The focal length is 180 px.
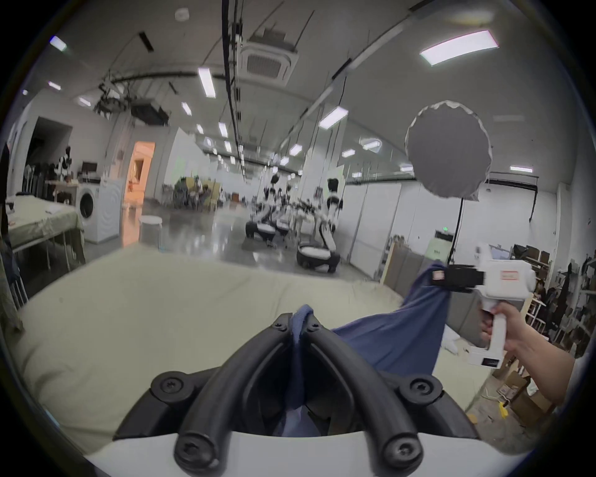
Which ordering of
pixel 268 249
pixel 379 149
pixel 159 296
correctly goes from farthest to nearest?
1. pixel 379 149
2. pixel 268 249
3. pixel 159 296

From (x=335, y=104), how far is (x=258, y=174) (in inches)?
187.67

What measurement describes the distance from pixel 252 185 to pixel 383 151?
6.885m

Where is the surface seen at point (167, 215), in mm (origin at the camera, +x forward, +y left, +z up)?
(4322, 3907, 729)

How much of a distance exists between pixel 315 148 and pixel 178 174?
5.762 metres

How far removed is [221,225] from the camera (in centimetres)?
480.1

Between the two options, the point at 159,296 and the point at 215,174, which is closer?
the point at 159,296

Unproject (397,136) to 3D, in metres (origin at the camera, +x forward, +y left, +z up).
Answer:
(6.270, -4.506, 4.643)

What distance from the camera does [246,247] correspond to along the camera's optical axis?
3354 mm

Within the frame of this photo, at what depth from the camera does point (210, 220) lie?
16.971 feet

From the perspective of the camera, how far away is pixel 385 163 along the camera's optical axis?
8260 mm

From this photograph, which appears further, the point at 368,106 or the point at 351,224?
the point at 368,106

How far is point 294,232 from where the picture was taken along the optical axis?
17.408ft

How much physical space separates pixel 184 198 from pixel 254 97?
5074 mm

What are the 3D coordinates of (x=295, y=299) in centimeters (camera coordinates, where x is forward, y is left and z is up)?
(84.5, 1.2, -29.8)

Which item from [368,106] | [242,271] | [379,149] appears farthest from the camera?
[379,149]

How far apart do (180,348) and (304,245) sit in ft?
9.072

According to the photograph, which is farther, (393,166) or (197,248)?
(393,166)

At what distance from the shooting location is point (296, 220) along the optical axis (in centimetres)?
502.4

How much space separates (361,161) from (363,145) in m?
1.007

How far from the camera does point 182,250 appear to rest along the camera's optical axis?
2340mm

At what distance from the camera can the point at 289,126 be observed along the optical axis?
23.923 ft

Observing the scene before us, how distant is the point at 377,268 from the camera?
2.931 m
